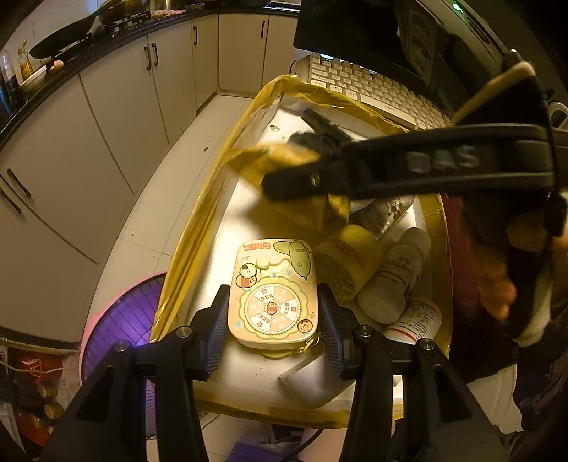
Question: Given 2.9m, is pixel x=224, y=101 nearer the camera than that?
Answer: Yes.

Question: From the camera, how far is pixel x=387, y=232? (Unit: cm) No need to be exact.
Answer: 18cm.

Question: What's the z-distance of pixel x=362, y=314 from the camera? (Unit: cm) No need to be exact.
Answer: 13cm.

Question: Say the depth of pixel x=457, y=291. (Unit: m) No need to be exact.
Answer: 0.12m.

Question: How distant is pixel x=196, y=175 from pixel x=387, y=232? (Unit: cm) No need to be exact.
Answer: 103cm.

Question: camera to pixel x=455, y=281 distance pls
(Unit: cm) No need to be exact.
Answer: 12cm.

